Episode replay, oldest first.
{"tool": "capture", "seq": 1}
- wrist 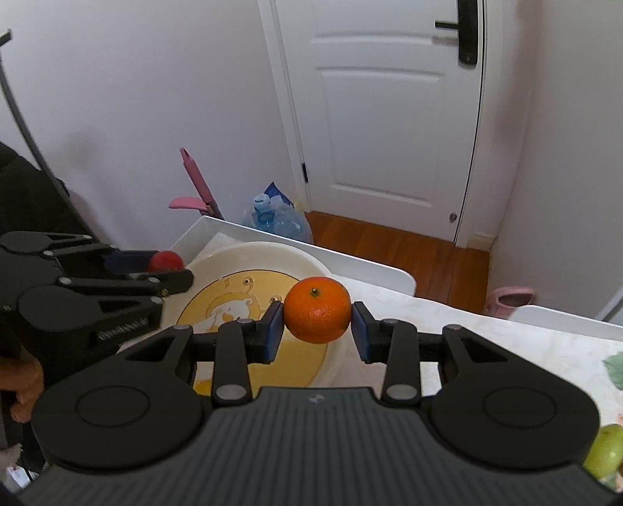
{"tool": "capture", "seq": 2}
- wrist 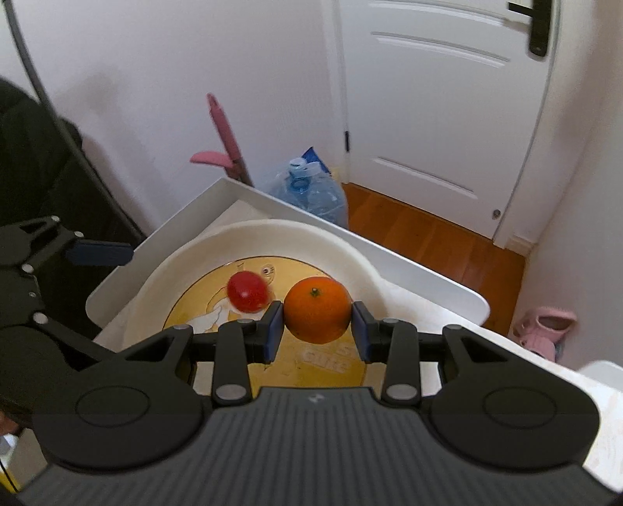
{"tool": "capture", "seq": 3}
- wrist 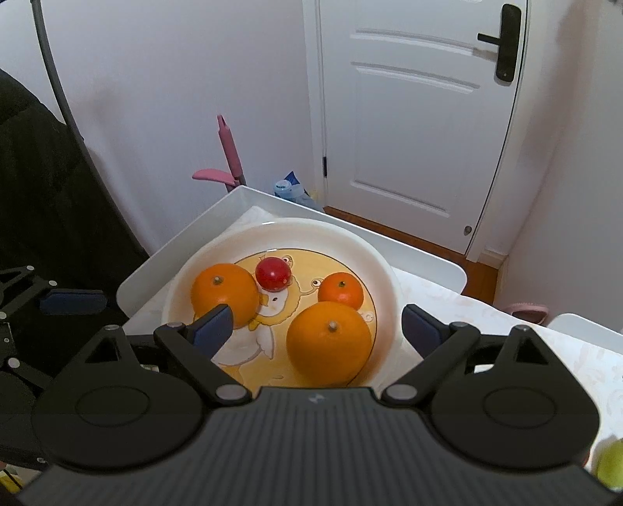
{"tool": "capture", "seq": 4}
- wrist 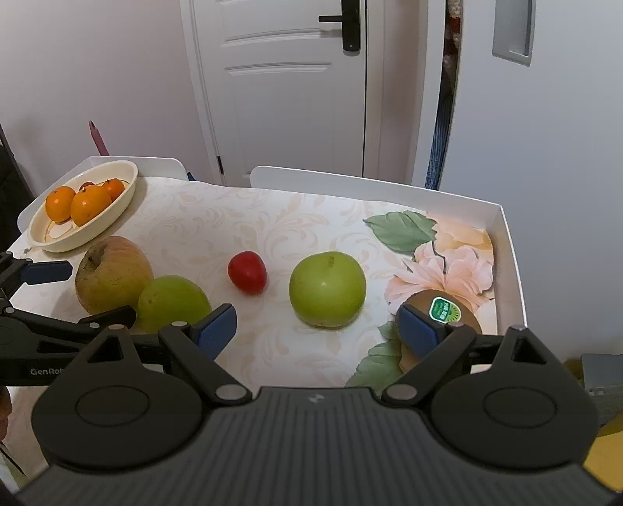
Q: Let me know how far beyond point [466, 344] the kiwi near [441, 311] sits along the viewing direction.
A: Roughly 8.9cm.
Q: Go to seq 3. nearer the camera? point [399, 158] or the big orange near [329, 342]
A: The big orange near [329, 342].
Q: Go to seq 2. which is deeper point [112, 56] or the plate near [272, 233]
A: Point [112, 56].
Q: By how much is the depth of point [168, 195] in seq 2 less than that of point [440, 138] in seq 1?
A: 25.0cm.
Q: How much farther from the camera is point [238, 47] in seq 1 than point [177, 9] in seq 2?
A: 38.0cm.
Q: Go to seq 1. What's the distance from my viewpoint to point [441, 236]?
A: Roughly 128.5cm.
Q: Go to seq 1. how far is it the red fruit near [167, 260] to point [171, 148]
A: Roughly 70.2cm.
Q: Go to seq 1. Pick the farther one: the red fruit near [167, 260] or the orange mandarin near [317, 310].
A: The red fruit.
